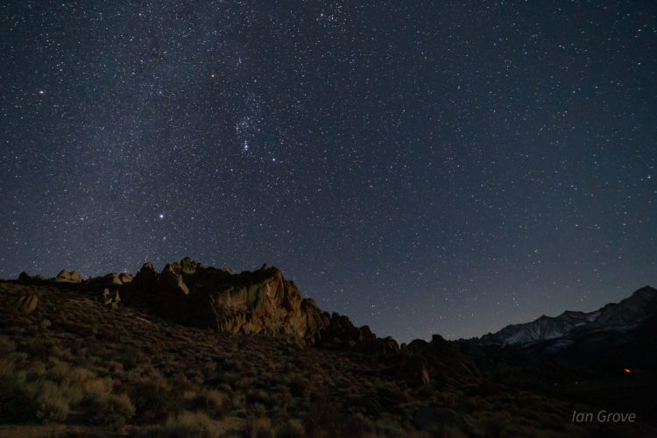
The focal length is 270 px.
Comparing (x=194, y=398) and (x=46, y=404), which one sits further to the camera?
(x=194, y=398)

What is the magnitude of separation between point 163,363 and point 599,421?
77.9ft

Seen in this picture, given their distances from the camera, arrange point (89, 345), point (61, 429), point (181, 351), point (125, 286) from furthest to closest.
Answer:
point (125, 286) → point (181, 351) → point (89, 345) → point (61, 429)

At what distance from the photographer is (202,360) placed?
17328 millimetres

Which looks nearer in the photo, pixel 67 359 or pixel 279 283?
pixel 67 359

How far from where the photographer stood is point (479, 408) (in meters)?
15.7

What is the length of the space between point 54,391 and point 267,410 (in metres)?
6.21

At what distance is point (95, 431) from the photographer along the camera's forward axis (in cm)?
521

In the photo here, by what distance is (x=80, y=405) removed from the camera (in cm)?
658

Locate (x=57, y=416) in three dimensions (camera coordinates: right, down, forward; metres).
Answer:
(-5.45, 3.97, 5.50)

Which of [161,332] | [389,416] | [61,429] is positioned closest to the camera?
[61,429]

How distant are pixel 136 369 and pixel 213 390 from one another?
3.79 meters

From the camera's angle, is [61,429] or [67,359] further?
[67,359]

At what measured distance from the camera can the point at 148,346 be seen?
709 inches

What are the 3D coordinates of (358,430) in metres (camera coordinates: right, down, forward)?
(0.80, 5.57, 7.20)

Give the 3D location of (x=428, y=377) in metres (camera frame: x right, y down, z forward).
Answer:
(8.63, 13.60, 23.52)

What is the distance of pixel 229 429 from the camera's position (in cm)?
654

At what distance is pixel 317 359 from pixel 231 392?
18876mm

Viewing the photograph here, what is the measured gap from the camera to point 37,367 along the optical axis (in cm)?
827

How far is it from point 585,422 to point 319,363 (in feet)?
60.2

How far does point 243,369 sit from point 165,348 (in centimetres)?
679

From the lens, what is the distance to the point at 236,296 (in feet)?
127

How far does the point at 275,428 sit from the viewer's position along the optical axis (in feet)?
20.6
